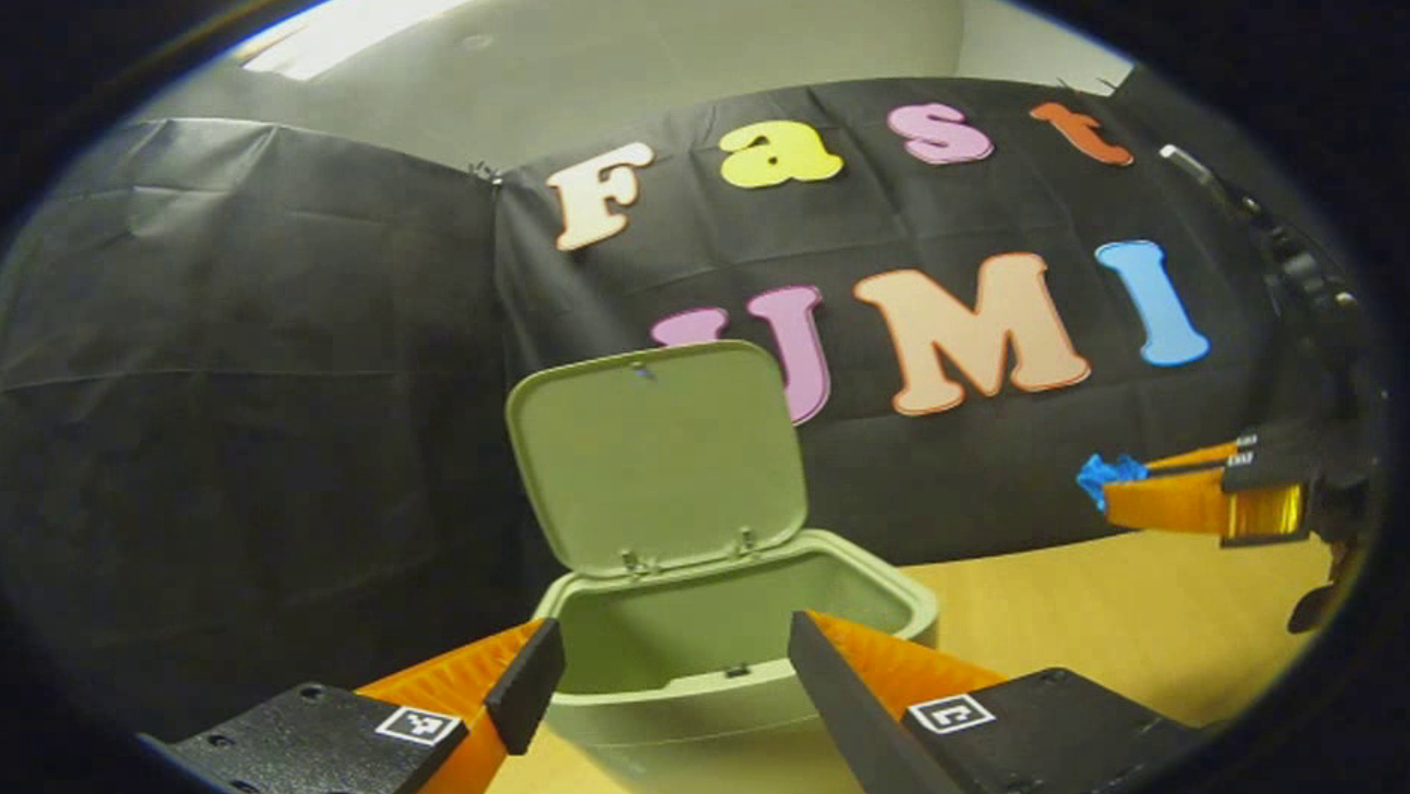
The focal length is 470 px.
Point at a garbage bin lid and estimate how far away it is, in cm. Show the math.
Pixel: (653, 436)
Opposite edges: (526, 486), (794, 433)
Size in the image = sqrt((794 - 526)^2 + (486 - 433)^2) = 273 px
Real size: about 21.2 cm
Depth = focal length * real size / size in the image = 470 * 21.2 / 273 = 36.5 cm
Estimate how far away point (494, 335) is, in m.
1.006
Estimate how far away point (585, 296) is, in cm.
94.8
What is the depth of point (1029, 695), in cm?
6.3
